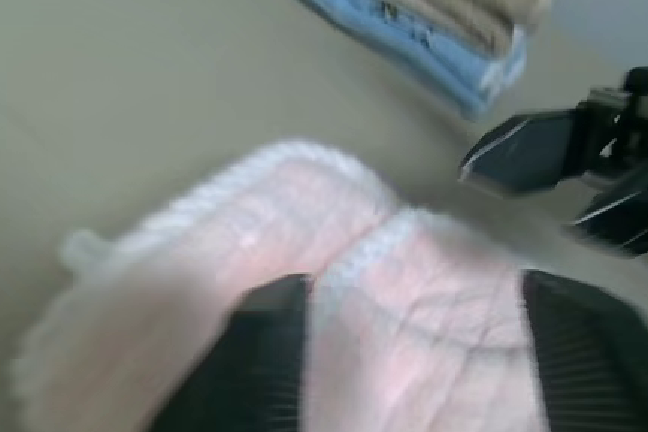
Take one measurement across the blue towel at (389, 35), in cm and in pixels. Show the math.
Real size ≈ 14.0 cm
Endpoints: (313, 8), (514, 80)
Size in pixels = √((514 - 313)² + (80 - 8)²) = 214 px
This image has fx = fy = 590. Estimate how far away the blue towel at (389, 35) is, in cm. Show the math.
Depth = focal length × real size / size in pixels = 590 × 14.0 / 214 = 38.6 cm
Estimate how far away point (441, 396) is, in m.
0.198
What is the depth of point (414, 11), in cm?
37.1
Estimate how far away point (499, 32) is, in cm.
36.5
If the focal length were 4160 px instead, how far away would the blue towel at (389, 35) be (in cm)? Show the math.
Depth = focal length × real size / size in pixels = 4160 × 14.0 / 214 = 272.1 cm
